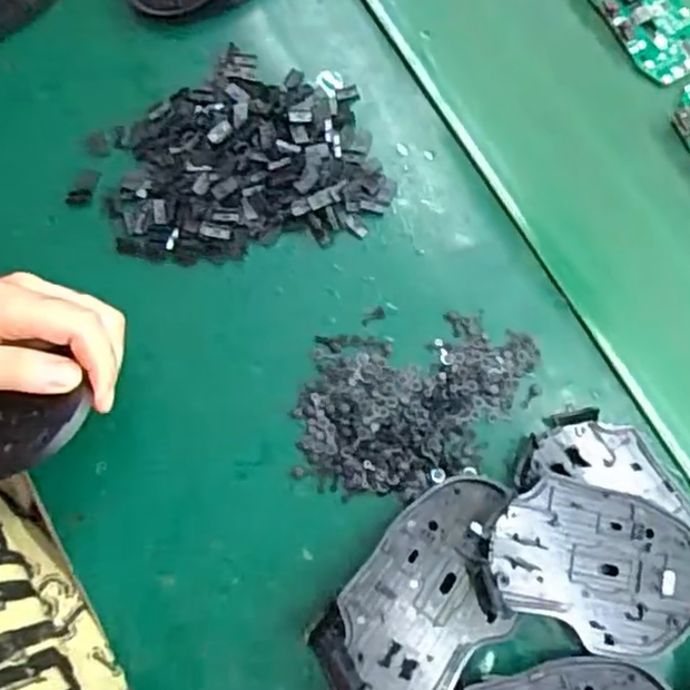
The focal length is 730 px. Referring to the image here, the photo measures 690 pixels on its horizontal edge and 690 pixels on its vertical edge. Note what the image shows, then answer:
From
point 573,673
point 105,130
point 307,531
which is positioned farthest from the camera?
point 105,130

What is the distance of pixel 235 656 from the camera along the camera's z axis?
15.22 inches

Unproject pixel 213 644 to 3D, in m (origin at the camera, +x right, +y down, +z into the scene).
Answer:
(-0.067, 0.154, 0.389)

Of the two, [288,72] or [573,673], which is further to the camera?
[288,72]

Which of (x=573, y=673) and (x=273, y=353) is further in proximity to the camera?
(x=273, y=353)

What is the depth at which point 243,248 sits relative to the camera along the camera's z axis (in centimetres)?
41.7

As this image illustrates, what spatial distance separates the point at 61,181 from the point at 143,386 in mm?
133

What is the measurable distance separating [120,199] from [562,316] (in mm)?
260

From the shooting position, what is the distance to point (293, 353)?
0.41 m

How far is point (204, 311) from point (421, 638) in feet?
0.68

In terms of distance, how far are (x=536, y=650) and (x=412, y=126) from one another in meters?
0.29

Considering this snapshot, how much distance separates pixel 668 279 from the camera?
39.5 cm

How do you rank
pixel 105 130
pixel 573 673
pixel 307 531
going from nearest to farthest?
pixel 573 673 < pixel 307 531 < pixel 105 130

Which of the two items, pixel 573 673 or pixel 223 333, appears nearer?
pixel 573 673

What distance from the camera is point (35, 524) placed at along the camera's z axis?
1.324ft

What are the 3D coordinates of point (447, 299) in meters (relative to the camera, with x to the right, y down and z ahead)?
(0.057, -0.025, 0.403)

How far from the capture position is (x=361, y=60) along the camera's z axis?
433 millimetres

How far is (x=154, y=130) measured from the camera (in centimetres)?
43.0

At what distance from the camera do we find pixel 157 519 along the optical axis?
40.4 cm

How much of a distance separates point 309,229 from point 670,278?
204 millimetres

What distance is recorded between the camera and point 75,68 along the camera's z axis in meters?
0.45

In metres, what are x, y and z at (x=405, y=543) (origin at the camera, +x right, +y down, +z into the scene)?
(0.031, 0.099, 0.368)

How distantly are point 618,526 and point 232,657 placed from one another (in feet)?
0.68
